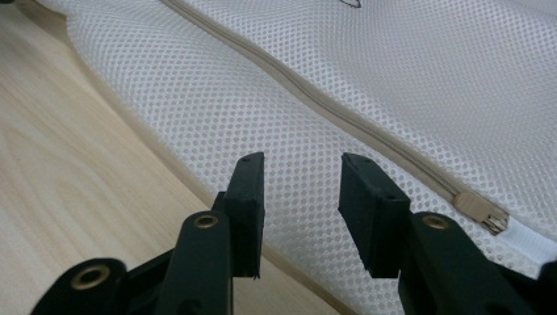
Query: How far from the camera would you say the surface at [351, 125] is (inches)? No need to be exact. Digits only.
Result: 7
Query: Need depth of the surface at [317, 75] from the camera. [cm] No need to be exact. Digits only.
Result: 19
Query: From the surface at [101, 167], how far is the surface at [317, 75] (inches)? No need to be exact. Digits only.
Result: 5
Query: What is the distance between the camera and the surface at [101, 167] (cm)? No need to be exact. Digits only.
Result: 15
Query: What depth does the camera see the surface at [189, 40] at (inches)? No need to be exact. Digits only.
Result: 7
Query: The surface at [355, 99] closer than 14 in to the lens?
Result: yes
